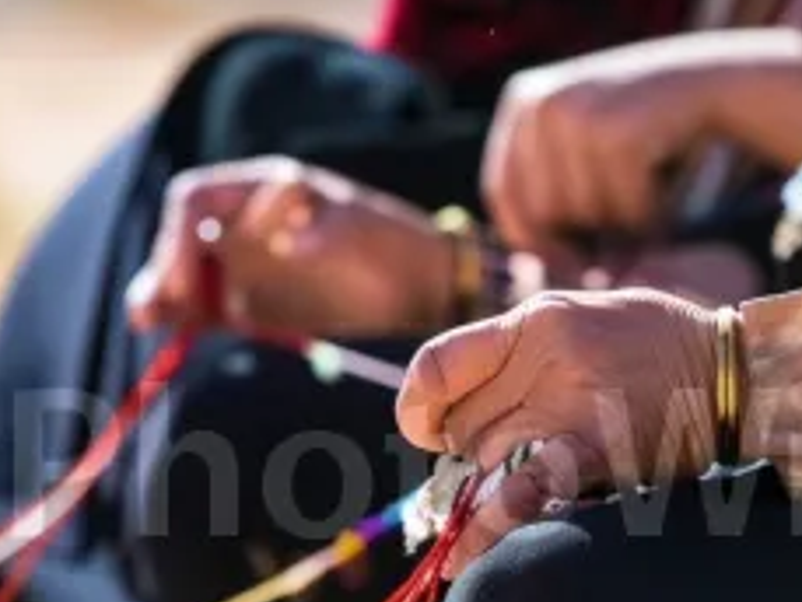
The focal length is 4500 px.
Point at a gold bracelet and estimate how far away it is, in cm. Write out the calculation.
Position in the image: (730, 386)
Edges: (730, 309), (730, 463)
Apparent size = 463 - 309 = 154 px
Physical size ~ 5.5 cm
Depth = focal length * physical size / apparent size = 4500 * 5.5 / 154 = 160.7 cm
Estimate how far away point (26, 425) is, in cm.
230.2
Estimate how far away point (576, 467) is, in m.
1.61
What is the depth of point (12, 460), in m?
2.31
